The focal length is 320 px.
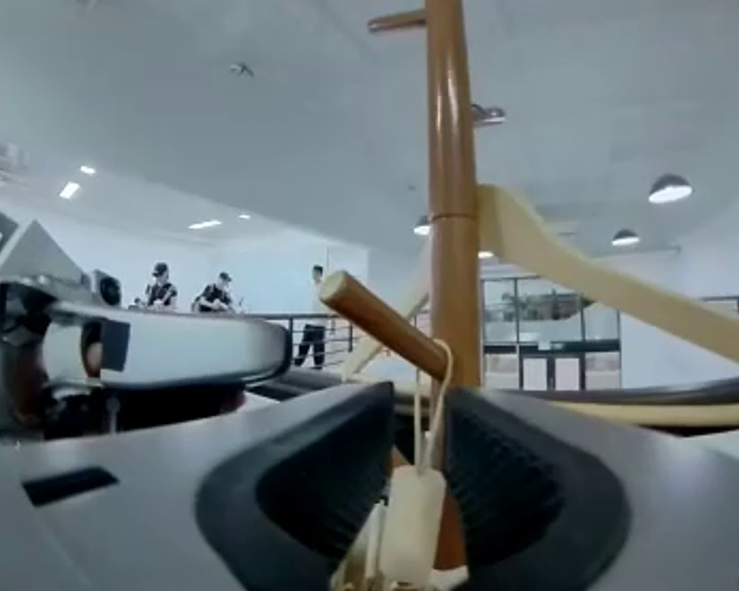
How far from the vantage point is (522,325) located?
20.772 feet

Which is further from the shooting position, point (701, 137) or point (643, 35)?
point (701, 137)

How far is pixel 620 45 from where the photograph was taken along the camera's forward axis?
1.880 meters

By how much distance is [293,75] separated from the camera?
2.853 metres

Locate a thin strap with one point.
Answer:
[419,380]

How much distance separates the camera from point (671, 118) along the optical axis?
2.515m

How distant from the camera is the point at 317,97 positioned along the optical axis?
3188 mm

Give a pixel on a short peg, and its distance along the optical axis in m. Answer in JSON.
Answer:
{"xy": [387, 316], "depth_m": 0.151}

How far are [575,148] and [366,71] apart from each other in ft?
10.037

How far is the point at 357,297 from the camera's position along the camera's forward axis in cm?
13.9

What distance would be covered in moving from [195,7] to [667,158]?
6050 millimetres

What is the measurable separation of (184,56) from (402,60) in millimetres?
2165

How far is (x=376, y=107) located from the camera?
332.1 centimetres

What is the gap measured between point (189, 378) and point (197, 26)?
3.444 m

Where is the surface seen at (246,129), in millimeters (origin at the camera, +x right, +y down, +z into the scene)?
(-1546, -1933, 3490)

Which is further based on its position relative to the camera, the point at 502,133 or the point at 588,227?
the point at 588,227

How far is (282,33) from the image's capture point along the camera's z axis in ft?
7.564

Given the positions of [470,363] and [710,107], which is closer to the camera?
[470,363]

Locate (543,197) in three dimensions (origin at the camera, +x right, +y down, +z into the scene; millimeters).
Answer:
(3016, -1634, 4877)
